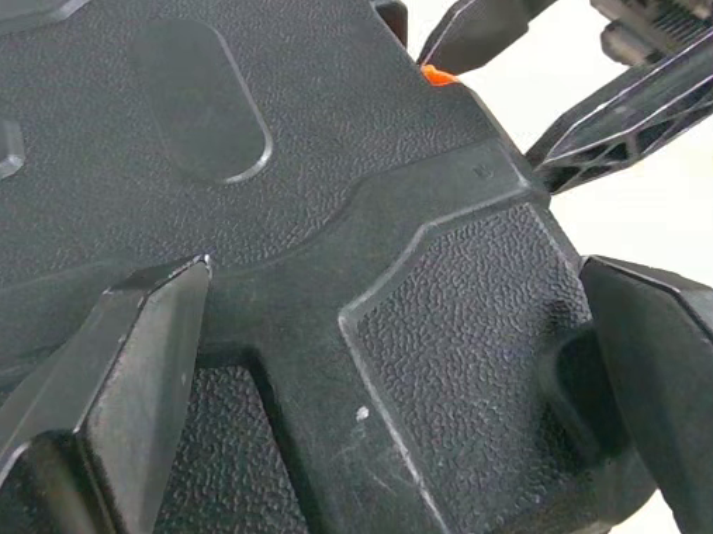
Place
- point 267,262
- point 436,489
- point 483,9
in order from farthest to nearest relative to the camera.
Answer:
point 483,9, point 267,262, point 436,489

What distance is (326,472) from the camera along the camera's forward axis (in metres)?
0.089

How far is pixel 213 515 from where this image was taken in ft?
0.284

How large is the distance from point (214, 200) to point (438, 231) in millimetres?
47

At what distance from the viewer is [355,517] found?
85mm

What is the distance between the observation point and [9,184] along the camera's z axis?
0.384 ft

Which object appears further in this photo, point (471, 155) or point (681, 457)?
point (471, 155)

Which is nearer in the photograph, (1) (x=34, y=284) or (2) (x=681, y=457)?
(2) (x=681, y=457)

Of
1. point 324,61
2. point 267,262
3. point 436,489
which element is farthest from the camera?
point 324,61

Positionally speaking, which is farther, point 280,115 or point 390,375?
point 280,115

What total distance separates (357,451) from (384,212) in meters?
0.048

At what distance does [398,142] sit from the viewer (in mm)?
128

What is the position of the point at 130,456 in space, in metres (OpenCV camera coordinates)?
(-0.027, 0.023, 0.067)

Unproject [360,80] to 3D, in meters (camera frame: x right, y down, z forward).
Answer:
(0.001, -0.047, 0.139)

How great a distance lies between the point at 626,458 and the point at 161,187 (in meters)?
0.103

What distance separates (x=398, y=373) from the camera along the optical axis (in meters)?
0.098

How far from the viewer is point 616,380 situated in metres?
0.091

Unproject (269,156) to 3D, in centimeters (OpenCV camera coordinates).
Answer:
(-2.0, -2.5, 12.4)

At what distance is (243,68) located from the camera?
140mm

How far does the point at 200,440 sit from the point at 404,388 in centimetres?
3.5

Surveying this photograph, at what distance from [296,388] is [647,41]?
0.496 feet

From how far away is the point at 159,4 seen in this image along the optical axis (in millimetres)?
153

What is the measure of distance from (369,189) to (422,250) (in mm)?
19
